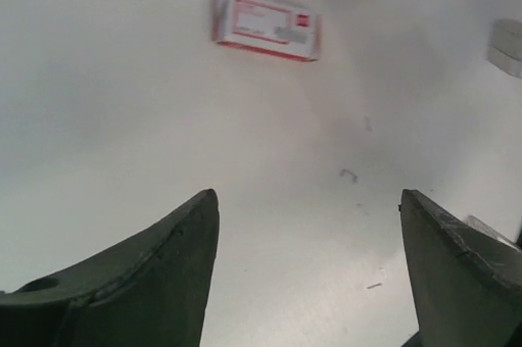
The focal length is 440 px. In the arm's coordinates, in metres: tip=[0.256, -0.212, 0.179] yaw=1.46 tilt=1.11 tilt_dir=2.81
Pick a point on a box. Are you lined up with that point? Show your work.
Box: pixel (269, 27)
Where the gripper would land, going straight down: (212, 216)
Error right in the image ≈ 0.033 m
Error up in the image ≈ 0.137 m
Image right, in the arm's axes = (cos(yaw), sin(yaw)) = (cos(1.46), sin(1.46)) = (0.111, 0.994)
Image up, in the arm's axes = (-sin(yaw), cos(yaw)) = (-0.994, 0.111)
Move = error right × image right + error up × image up = 0.033 × (0.111, 0.994) + 0.137 × (-0.994, 0.111) = (-0.133, 0.048) m
Target = tip + move = (0.256, -0.212) + (-0.133, 0.048) = (0.123, -0.164) m
Length of the move = √((-0.133)² + 0.048²) = 0.141 m
Lined up (within 0.02 m)? 0.141 ≥ 0.02, so no
